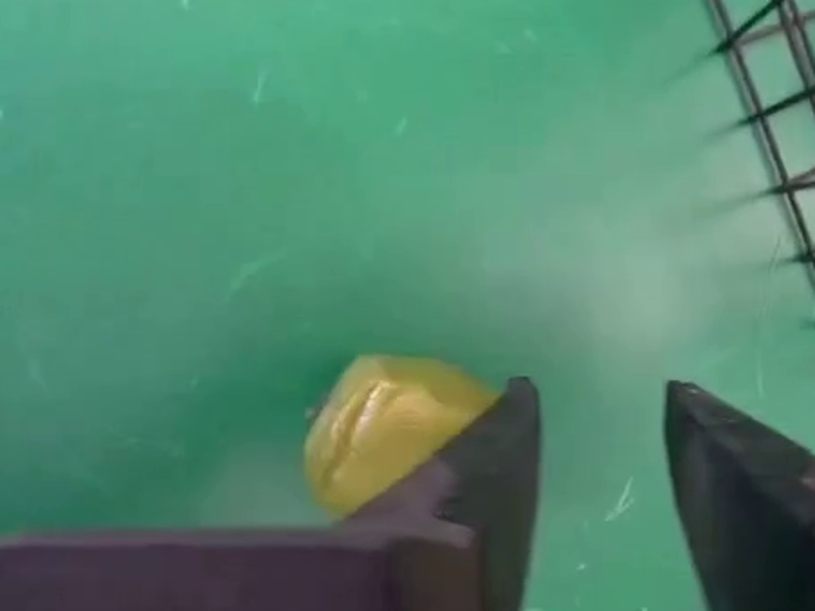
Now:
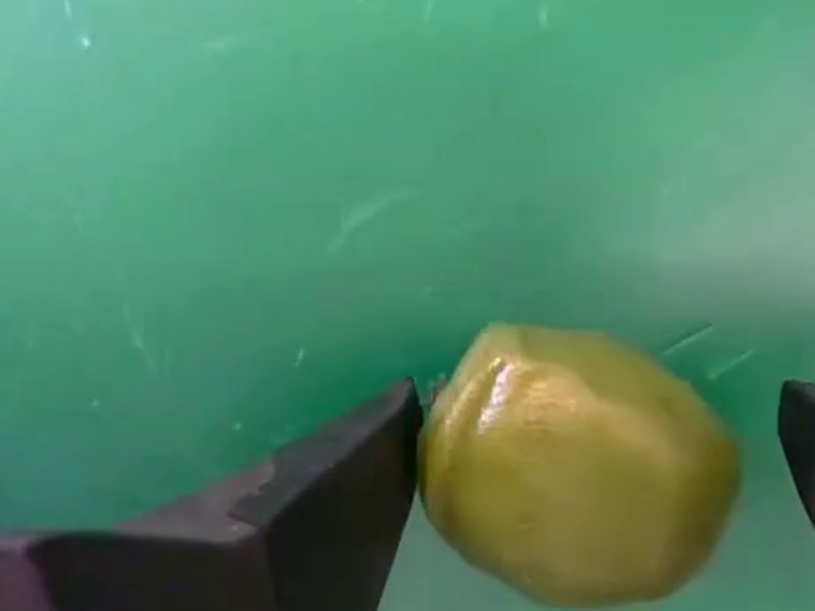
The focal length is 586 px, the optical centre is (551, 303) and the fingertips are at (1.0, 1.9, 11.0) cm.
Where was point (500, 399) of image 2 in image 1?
[373, 409]
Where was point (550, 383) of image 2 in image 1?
[408, 396]
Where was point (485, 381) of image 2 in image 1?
[362, 397]
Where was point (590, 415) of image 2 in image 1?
[435, 417]
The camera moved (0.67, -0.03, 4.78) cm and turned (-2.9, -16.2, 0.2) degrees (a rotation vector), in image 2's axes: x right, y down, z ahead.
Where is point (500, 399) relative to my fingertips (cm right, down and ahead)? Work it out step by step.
In image 1: (373, 409)
Lens distortion: small
Without the rotation = (373, 409) rotated by (2.9, 16.2, -0.2) degrees = (545, 375)
Disparity in x = 545 - 500 = 45 px
Pixels from centre = 545 - 551 = -6 px
Depth = (focal length * move right - pixels from centre * move ahead) / disparity = (586 * 0.67 - (-6) * 4.78) / 45 = (392.62 - (-28.68)) / 45 = 421.3 / 45 = 9.4 cm
Right of the camera = (x - centre x) * depth / focal length = (500 - 551) * 9.4 / 586 = -0.8 cm
Down from the camera = (y - centre y) * depth / focal length = (399 - 303) * 9.4 / 586 = 1.5 cm
From the fingertips = (right, down, depth) - fingertips = (-0.8, 1.5, 9.4) - (1.0, 1.9, 11.0) = (-1.8, -0.4, -1.6) cm
Between the fingers? yes
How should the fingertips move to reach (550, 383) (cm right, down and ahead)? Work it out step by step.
In image 1: (408, 396)
Lens distortion: small
Without the rotation = (408, 396) rotated by (2.9, 16.2, -0.2) degrees = (577, 364)
Disparity in x = 577 - 550 = 27 px
Pixels from centre = 577 - 551 = 26 px
Depth = (focal length * move right - pixels from centre * move ahead) / disparity = (586 * 0.67 - 26 * 4.78) / 27 = (392.62 - 124.28) / 27 = 268.34 / 27 = 9.9 cm
Right of the camera = (x - centre x) * depth / focal length = (550 - 551) * 9.9 / 586 = 0.0 cm
Down from the camera = (y - centre y) * depth / focal length = (383 - 303) * 9.9 / 586 = 1.4 cm
From the fingertips = (right, down, depth) - fingertips = (0.0, 1.4, 9.9) - (1.0, 1.9, 11.0) = (-1.0, -0.5, -1.1) cm
Between the fingers? yes
